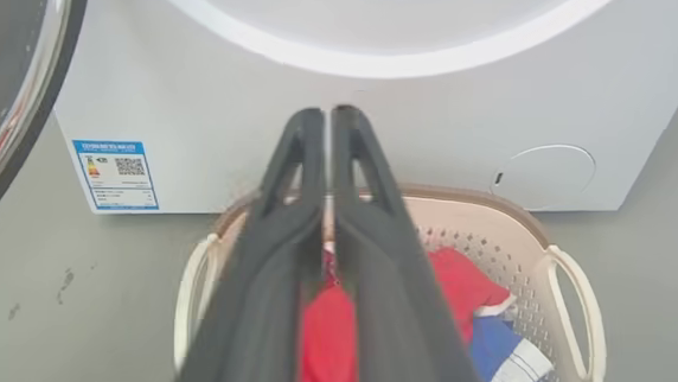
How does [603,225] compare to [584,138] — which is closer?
[584,138]

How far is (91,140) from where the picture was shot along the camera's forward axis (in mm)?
577

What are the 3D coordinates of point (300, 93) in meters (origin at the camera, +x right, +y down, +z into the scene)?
(-0.036, -0.090, 0.531)

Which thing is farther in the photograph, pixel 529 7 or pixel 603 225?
pixel 603 225

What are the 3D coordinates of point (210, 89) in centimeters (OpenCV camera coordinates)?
(-11.8, -9.2, 52.6)

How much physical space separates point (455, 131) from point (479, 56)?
91 mm

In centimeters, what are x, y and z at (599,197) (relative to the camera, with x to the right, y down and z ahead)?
(29.6, 0.7, 66.6)

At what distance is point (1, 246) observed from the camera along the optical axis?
26.58 inches

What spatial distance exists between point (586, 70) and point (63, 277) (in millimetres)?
573

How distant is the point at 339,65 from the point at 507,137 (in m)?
0.192

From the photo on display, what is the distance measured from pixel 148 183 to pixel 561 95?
42.7 centimetres

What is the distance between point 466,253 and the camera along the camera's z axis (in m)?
0.572

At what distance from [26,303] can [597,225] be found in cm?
64.1

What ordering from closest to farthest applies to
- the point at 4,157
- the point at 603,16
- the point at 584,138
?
1. the point at 4,157
2. the point at 603,16
3. the point at 584,138

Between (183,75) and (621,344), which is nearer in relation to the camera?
(183,75)

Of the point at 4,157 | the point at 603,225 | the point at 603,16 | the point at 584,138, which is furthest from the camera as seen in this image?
the point at 603,225

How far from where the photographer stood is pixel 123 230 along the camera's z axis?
0.690 metres

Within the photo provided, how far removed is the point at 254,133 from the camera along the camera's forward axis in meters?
0.570

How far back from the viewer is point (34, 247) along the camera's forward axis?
0.675 m

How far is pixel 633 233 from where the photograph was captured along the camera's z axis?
70.6 centimetres

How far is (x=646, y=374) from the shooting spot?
59.8 centimetres

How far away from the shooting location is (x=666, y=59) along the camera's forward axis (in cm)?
51.2

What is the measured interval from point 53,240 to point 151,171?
16.4cm
